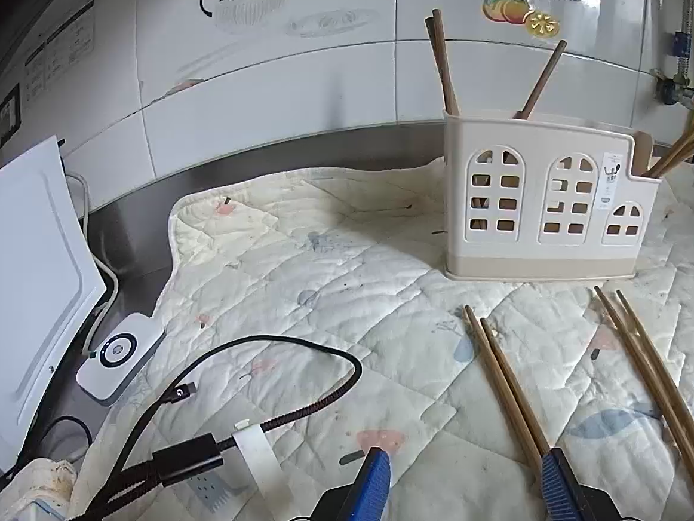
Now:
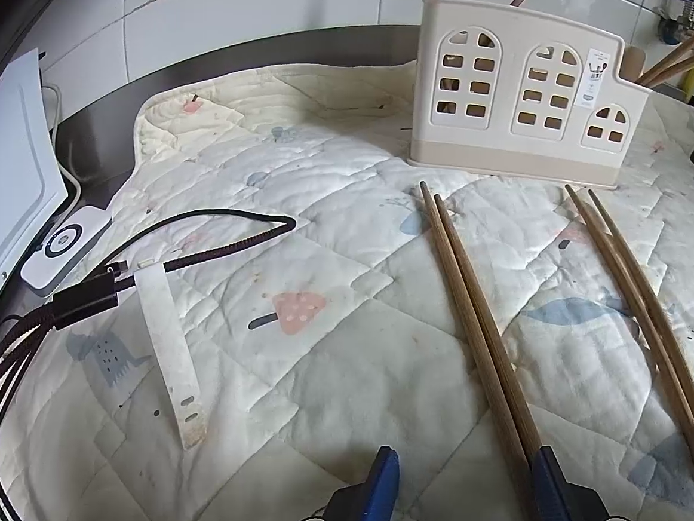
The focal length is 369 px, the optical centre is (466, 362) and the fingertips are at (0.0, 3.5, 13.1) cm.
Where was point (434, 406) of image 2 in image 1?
out of view
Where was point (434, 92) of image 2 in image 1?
[466, 211]
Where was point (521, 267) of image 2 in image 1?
[561, 385]
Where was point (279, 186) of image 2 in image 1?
[332, 308]
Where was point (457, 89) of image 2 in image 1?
[487, 207]
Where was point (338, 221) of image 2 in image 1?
[398, 352]
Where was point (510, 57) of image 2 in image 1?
[533, 171]
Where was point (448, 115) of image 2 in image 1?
[481, 231]
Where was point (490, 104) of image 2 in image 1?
[518, 218]
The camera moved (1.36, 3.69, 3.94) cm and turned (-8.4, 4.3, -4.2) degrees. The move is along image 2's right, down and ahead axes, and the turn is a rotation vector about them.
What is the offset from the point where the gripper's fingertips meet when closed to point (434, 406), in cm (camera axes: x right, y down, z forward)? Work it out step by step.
Match in image 1: out of view, so can't triangulate
Depth ≈ 14.1 cm
Right of the camera = (x − centre x) × depth ÷ focal length = (434 − 466) × 14.1 ÷ 369 = -1.2 cm
Down from the camera = (y − centre y) × depth ÷ focal length = (406 − 362) × 14.1 ÷ 369 = 1.7 cm
Offset = (right, down, depth) − fingertips = (-1.2, 1.7, 14.1) − (0.0, 3.5, 13.1) = (-1.2, -1.8, 1.0) cm
Between the fingers? no
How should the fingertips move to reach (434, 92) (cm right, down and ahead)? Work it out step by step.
Match in image 1: (466, 211)
Lens distortion: too large to triangulate
Depth ≈ 21.5 cm
Right of the camera ≈ -2.3 cm
Down from the camera ≈ -19.6 cm
Offset = (right, down, depth) − fingertips = (-2.3, -19.6, 21.5) − (0.0, 3.5, 13.1) = (-2.3, -23.1, 8.4) cm
Between the fingers? no
